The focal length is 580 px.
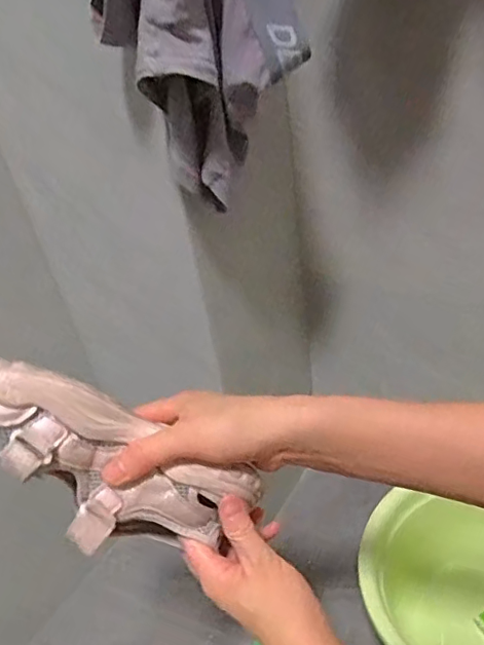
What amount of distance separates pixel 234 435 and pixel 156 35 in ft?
0.950

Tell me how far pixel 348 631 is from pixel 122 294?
0.503 metres

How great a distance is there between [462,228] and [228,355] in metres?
0.314

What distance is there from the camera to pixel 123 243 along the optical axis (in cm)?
67.2

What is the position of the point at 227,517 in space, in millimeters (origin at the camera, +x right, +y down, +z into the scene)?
(-9, 137, 386)

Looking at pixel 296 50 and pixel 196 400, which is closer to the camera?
pixel 196 400

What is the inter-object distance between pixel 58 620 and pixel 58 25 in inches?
26.90

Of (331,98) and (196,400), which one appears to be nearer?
(196,400)

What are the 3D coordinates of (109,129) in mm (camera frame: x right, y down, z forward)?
(-110, -157, 602)

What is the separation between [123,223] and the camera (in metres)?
0.659

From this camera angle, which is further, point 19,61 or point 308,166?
point 308,166

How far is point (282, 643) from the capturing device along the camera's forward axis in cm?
34.1

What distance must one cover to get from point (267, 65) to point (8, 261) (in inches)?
14.78

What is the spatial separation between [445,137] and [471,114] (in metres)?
0.035

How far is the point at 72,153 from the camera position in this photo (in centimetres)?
64.4

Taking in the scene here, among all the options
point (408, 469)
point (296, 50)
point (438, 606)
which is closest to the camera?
point (408, 469)

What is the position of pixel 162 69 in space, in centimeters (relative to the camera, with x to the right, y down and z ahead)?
(-4.9, -16.7, 48.2)

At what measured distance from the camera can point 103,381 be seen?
2.553ft

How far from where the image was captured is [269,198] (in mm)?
771

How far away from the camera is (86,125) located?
617 mm

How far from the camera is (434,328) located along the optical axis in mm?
773

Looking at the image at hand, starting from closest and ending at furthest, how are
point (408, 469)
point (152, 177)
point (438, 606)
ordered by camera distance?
1. point (408, 469)
2. point (152, 177)
3. point (438, 606)

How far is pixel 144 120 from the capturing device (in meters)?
0.570
